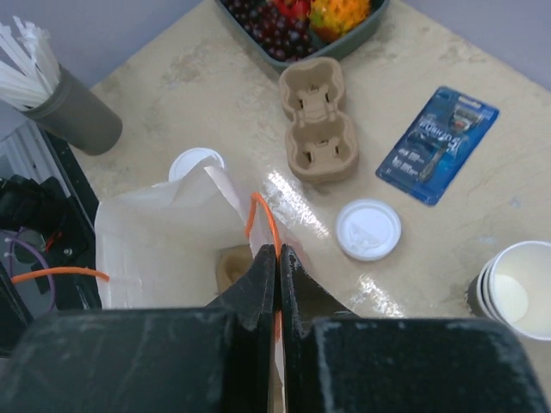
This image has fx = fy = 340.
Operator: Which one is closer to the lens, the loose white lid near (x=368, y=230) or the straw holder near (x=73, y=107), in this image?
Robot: In the comparison between the loose white lid near (x=368, y=230) and the straw holder near (x=73, y=107), the closer to the camera is the loose white lid.
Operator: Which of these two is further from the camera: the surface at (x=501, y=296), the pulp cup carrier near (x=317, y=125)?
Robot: Comparing the surface at (x=501, y=296) with the pulp cup carrier near (x=317, y=125), the object at greater depth is the pulp cup carrier near (x=317, y=125).
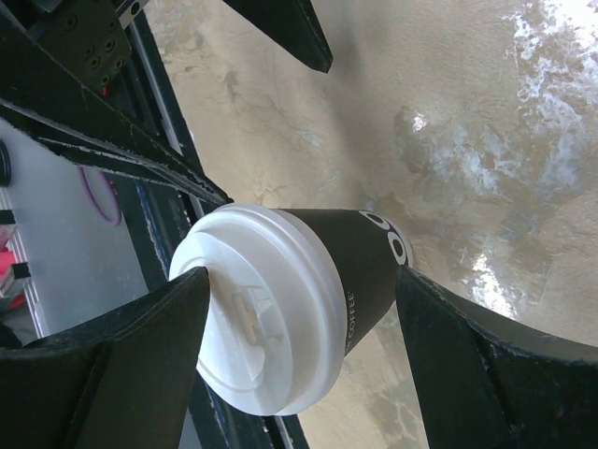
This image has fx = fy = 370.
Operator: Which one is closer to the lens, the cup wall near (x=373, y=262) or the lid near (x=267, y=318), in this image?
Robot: In the comparison between the cup wall near (x=373, y=262) and the lid near (x=267, y=318), the closer to the camera is the lid.
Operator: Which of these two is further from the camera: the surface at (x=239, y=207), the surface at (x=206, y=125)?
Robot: Comparing the surface at (x=239, y=207) with the surface at (x=206, y=125), the object at greater depth is the surface at (x=206, y=125).
